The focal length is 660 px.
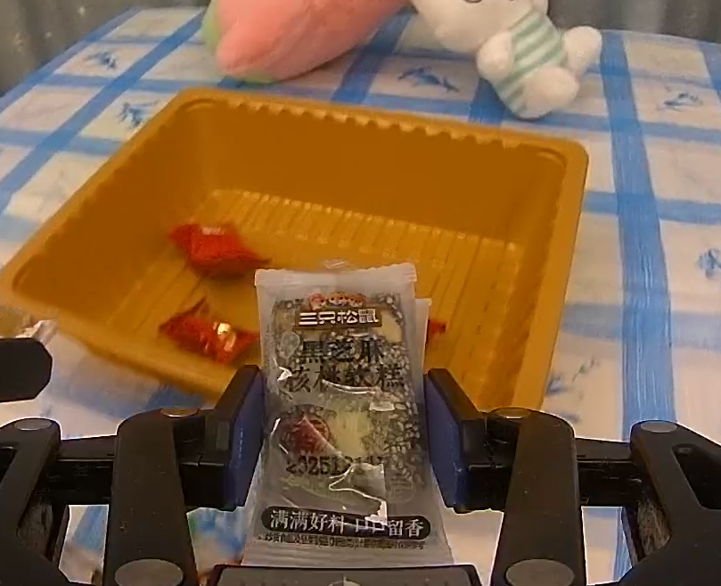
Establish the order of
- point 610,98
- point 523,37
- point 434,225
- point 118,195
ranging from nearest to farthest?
1. point 118,195
2. point 434,225
3. point 523,37
4. point 610,98

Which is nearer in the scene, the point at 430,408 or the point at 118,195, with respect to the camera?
the point at 430,408

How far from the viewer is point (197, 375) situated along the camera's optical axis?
26.6 cm

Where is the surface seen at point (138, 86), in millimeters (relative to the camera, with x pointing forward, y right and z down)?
(590, -212, -194)

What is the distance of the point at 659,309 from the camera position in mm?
357

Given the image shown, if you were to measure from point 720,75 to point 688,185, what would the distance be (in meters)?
0.224

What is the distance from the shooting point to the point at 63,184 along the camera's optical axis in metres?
0.474

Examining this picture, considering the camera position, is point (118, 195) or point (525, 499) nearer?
point (525, 499)

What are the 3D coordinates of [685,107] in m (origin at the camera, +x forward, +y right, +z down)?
(0.519, 0.287, -0.156)

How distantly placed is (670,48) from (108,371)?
0.611 m

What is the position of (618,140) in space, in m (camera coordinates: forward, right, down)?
(0.484, 0.203, -0.115)

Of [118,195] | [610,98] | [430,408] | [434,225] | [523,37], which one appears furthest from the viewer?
[610,98]

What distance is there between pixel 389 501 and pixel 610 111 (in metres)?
0.481

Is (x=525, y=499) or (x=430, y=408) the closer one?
(x=525, y=499)

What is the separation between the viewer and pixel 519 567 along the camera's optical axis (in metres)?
0.063

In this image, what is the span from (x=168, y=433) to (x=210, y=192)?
0.375 meters

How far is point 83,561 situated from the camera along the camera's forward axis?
0.851ft

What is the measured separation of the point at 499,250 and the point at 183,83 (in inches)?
14.25

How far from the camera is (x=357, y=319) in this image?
0.475 ft

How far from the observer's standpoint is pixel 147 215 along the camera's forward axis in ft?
1.303

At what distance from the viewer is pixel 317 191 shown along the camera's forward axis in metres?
0.427

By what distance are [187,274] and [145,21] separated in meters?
0.479

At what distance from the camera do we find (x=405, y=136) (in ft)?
1.260
